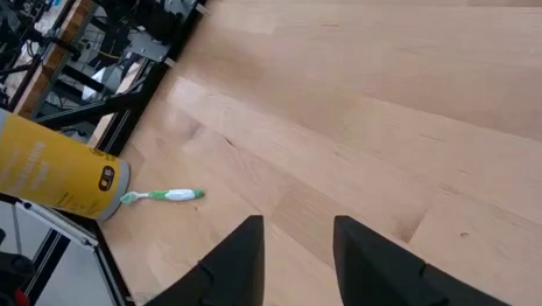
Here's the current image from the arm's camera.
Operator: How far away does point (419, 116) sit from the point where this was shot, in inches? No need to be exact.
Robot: 12 inches
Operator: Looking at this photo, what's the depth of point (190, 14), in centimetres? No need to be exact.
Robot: 66 centimetres
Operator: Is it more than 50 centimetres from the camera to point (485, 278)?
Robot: no
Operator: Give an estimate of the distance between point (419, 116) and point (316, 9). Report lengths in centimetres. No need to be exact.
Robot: 21 centimetres
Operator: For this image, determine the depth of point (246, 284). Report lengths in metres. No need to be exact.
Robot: 0.07 metres
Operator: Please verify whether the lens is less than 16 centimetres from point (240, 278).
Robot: yes
